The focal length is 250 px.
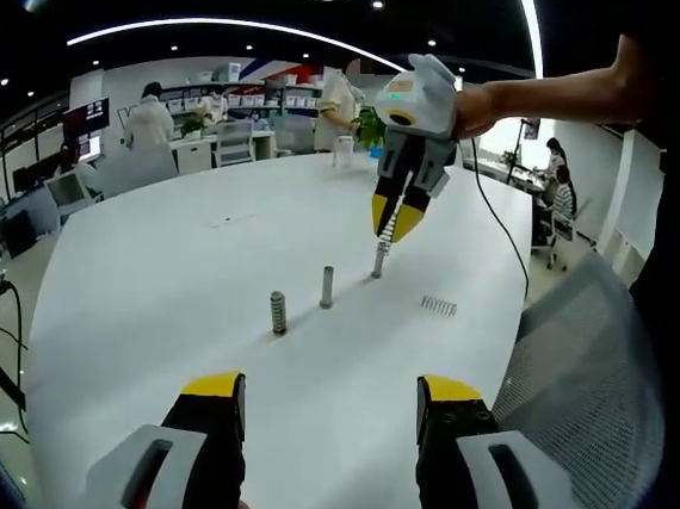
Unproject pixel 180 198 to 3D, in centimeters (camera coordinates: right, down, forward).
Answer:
(-49.3, -17.8, 65.6)

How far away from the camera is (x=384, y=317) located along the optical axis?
31.7cm

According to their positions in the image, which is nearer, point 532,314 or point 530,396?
point 530,396

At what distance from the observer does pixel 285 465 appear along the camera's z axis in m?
0.149

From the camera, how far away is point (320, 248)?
17.98 inches

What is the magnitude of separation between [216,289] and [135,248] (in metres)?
0.265

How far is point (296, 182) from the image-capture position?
0.823 m

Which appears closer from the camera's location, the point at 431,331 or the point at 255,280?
the point at 431,331

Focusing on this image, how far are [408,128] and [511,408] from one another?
0.391 m

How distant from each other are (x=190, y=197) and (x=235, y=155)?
248.6 cm

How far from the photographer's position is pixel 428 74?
172 millimetres

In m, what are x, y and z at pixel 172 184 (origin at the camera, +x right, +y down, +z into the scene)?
(-0.655, -0.282, 0.802)

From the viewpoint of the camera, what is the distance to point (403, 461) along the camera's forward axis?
0.157m

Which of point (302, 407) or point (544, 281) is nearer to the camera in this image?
point (302, 407)

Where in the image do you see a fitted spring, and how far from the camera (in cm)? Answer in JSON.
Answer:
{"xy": [279, 314], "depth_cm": 25.8}

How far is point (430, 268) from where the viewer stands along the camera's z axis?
1.410 feet

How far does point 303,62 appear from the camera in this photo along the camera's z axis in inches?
202.48

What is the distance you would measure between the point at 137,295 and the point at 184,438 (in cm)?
36.3
